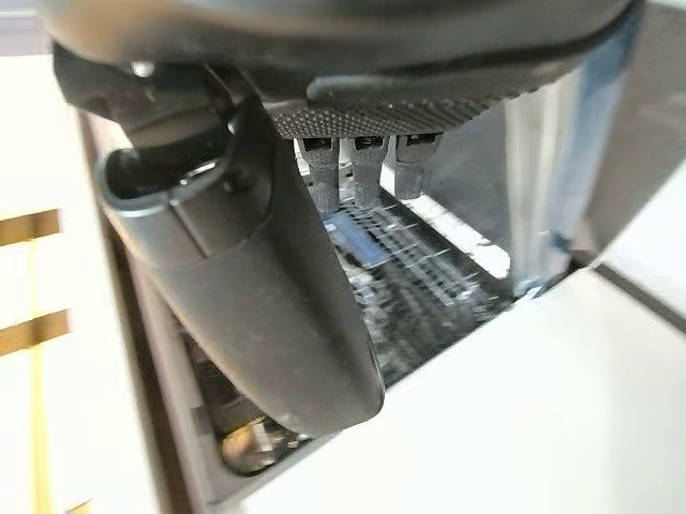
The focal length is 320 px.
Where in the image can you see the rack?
(417, 278)

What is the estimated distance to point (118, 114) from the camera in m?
0.05

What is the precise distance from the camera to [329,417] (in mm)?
90

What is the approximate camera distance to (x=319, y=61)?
1.95 inches

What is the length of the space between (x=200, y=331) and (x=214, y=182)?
0.110 feet

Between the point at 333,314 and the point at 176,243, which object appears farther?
the point at 333,314

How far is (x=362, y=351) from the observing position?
0.09 meters

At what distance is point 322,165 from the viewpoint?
139 millimetres

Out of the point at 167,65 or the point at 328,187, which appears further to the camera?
the point at 328,187

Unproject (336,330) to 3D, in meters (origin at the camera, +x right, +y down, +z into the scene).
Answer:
(-0.001, 0.015, 0.076)

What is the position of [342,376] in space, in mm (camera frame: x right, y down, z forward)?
(0, 28, 83)

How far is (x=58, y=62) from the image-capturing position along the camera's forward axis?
4.6cm

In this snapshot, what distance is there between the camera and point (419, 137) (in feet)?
0.39

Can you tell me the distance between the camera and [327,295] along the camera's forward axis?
7.3 centimetres

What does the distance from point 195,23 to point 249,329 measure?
0.165 feet

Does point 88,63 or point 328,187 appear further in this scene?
point 328,187

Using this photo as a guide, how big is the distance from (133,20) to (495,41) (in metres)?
0.05

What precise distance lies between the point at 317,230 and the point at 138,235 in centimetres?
3.3
